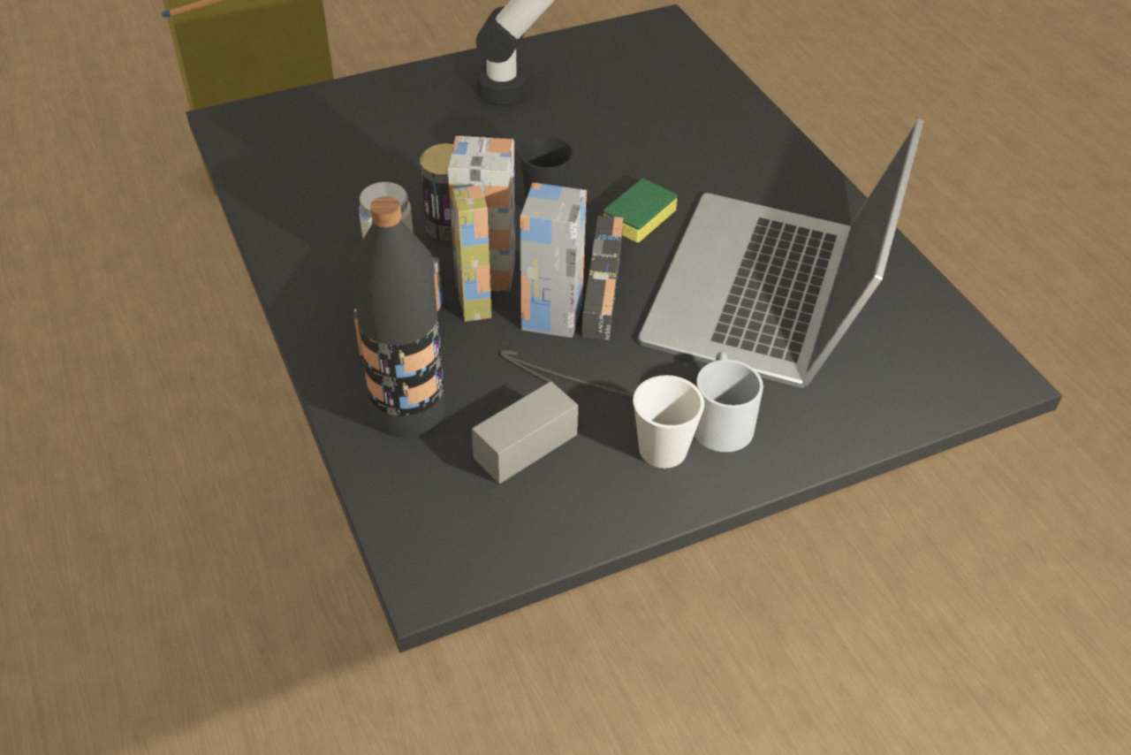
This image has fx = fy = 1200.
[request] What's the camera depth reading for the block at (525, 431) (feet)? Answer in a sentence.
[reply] I'd say 4.4 feet.
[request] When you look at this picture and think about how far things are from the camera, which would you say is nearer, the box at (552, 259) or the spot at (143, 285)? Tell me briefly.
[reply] Looks like the box at (552, 259).
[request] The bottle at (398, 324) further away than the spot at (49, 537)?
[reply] No
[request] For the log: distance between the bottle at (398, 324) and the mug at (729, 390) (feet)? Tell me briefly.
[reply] Around 1.4 feet, point to point.
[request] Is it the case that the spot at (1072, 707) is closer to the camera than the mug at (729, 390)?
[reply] No
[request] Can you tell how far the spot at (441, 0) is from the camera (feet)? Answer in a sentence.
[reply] It's about 11.9 feet away.
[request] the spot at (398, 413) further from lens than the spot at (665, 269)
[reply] No
